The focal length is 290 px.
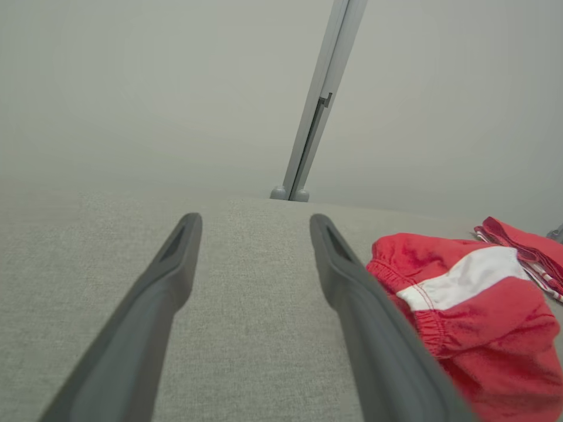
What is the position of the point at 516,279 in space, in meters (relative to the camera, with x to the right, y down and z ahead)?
(0.185, 0.054, 0.234)

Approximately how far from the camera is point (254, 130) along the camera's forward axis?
688 millimetres

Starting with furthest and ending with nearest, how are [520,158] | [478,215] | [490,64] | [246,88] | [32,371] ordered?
[478,215] > [520,158] > [490,64] > [246,88] > [32,371]

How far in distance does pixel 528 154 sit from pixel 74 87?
4.010 ft

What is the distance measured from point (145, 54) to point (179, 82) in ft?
0.269

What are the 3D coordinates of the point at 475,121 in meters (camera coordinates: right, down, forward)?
(0.522, -0.242, 0.788)

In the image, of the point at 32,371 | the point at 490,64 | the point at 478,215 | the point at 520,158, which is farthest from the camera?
the point at 478,215

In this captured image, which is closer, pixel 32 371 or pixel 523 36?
pixel 32 371

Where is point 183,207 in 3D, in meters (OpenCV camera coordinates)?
(-0.137, -0.005, 0.394)

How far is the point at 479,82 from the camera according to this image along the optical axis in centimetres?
72.7

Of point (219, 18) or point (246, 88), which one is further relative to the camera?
point (246, 88)

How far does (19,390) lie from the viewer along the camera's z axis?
0.177 m

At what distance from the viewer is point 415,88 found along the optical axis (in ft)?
2.324

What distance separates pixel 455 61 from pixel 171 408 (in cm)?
85.3

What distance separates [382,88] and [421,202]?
39.8 centimetres

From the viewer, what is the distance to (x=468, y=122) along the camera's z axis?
0.787 meters

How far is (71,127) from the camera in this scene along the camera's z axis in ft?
1.976

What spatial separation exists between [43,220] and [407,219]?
1.797 feet

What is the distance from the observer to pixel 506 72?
724 millimetres

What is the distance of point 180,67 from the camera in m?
0.582

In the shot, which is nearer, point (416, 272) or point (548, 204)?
point (416, 272)

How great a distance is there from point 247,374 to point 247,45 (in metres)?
0.597

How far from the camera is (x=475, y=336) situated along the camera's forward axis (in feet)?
0.696
